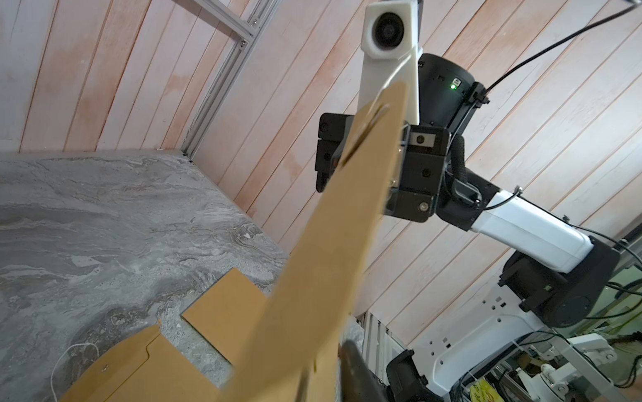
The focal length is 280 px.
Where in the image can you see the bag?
(320, 251)

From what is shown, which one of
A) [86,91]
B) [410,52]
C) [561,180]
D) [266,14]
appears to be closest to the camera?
[410,52]

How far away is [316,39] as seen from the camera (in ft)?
2.456

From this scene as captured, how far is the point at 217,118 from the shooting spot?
838 millimetres

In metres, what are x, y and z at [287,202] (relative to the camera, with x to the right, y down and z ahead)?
(-0.106, 0.004, 0.850)

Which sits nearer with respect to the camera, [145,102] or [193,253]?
[193,253]

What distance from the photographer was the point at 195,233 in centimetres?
59.0

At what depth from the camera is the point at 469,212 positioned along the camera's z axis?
323 mm

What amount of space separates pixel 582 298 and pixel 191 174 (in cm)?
81.3

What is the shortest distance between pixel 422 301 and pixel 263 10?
0.867 m

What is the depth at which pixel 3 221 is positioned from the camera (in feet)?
1.180

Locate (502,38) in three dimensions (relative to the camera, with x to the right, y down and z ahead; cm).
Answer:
(42.4, -35.6, 66.3)

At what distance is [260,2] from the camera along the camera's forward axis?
72.6cm

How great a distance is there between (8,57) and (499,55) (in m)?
0.934

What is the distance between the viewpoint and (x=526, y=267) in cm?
42.6

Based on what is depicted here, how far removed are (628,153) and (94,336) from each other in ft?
3.409

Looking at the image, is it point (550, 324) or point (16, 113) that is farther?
point (16, 113)

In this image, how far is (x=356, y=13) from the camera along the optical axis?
2.350 ft
